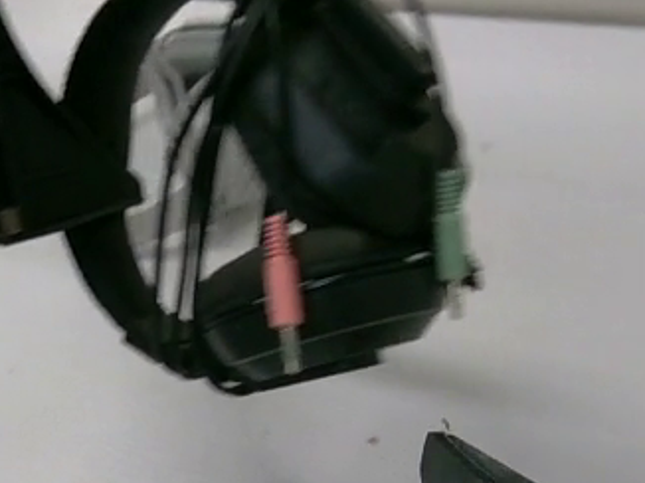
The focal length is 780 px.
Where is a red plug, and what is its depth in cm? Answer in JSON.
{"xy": [281, 278], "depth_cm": 23.3}
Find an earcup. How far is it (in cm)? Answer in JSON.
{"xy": [370, 289], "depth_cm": 23.7}
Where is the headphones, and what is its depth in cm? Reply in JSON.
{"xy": [331, 99], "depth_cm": 23.7}
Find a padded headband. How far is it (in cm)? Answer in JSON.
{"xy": [123, 30], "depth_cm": 30.7}
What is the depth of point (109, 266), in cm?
34.2
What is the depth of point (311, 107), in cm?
23.8
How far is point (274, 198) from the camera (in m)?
0.25
